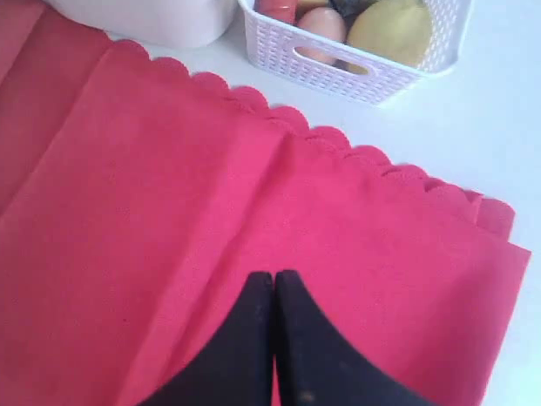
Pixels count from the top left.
How far does the surface at (240, 385) sit from the surface at (510, 86) (inches)? Leave out the unit.
=> 15.9
Checking: how far is the surface at (300, 270) from my camera right now (inches)? Leave out the unit.
=> 13.2
Give the depth of the surface at (133, 293) relative to the camera. Measure in inches. Leave out the unit.
=> 12.6
Could you check if the surface at (295, 108) is closer to the camera than 29 inches?
=> yes
If I drew a straight line from the surface at (295, 108) to the surface at (280, 191), how long would it be (inches)? Leave out the unit.
=> 2.8
